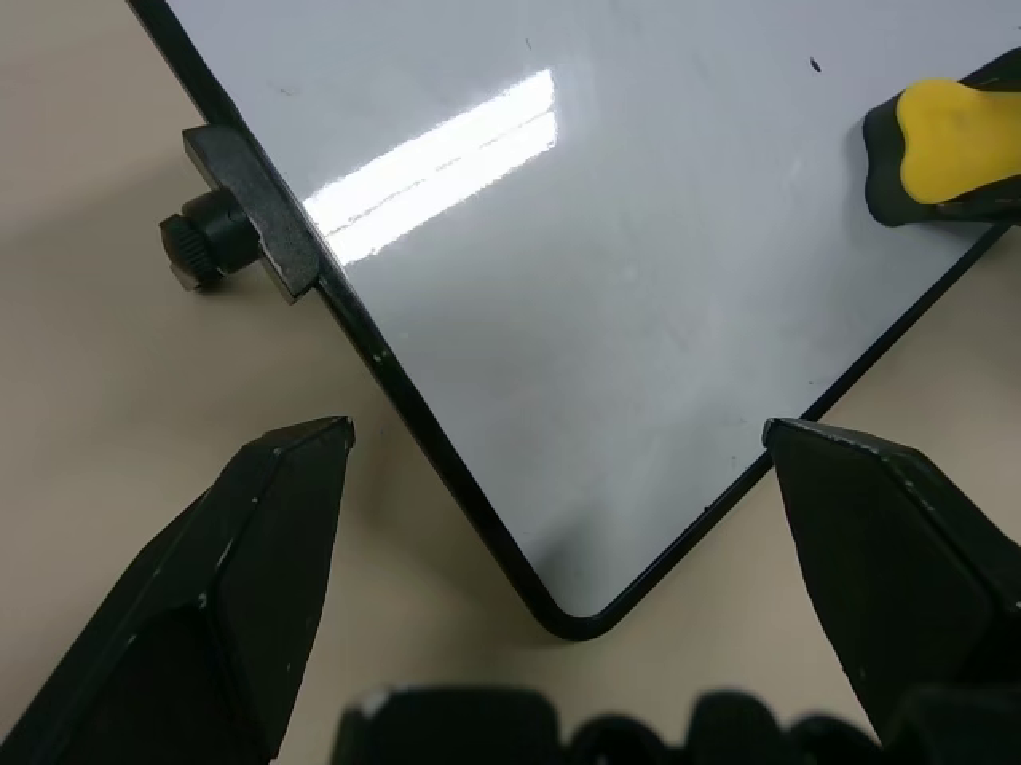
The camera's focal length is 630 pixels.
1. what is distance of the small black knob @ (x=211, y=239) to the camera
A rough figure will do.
0.10 meters
